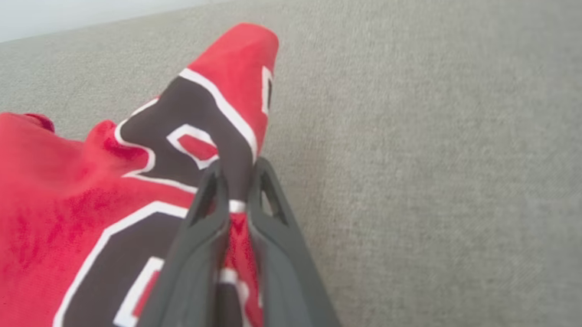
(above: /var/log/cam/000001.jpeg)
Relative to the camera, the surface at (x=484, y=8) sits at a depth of 9 inches.
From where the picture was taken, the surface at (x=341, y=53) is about 9 inches away.
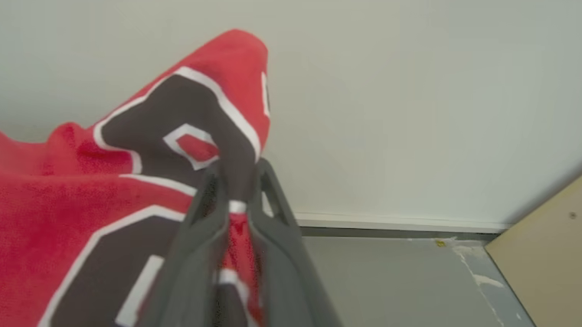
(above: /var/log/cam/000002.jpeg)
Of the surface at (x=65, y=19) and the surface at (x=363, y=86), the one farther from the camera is the surface at (x=363, y=86).
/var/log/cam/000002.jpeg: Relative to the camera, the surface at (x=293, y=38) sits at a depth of 16 inches.
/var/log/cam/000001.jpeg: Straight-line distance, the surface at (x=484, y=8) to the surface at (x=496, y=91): 3 inches.
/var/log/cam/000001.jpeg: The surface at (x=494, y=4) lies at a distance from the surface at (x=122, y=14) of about 19 inches.
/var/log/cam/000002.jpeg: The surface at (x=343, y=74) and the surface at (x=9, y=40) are 14 inches apart.
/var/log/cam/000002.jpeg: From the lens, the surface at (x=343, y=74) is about 18 inches away.
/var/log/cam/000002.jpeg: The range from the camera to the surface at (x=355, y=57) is 18 inches.
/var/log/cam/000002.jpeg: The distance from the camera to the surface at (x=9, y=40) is 13 inches.
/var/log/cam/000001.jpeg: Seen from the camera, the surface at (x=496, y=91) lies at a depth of 7 inches.
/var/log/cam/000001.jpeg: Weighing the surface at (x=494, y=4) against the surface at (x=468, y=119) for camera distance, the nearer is the surface at (x=468, y=119).
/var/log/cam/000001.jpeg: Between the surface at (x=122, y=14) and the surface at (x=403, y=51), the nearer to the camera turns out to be the surface at (x=403, y=51).
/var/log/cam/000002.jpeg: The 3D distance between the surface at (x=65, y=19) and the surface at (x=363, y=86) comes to 13 inches.
